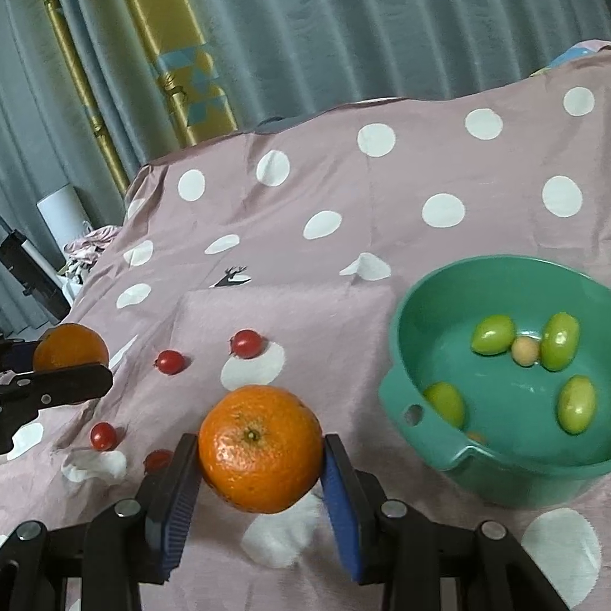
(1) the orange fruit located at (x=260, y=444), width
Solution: 0.041 meters
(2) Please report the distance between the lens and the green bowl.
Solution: 0.111 meters
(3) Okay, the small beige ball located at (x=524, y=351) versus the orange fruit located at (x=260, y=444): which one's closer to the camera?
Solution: the orange fruit
